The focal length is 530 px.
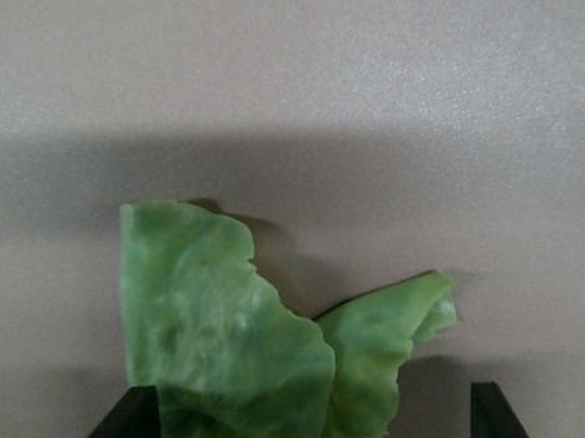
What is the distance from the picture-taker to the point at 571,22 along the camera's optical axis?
0.142m

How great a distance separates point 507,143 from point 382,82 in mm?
41

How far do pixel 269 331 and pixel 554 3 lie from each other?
0.123 metres

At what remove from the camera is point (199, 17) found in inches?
6.04

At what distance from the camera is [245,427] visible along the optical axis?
14.9 cm

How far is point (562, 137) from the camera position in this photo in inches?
5.81

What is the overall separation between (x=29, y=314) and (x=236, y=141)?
0.274 ft

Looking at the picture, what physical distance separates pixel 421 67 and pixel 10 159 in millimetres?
124

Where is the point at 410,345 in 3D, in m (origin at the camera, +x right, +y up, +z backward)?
(0.034, -0.037, -0.152)

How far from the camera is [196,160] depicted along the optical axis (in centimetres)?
16.0

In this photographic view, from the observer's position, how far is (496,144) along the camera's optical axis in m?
0.150

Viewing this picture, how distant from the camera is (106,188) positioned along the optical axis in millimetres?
164

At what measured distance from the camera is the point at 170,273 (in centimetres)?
15.8

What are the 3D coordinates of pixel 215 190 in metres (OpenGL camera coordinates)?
(-0.022, 0.008, -0.161)

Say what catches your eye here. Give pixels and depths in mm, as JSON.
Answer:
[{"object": "lettuce", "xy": [252, 377], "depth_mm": 149}]
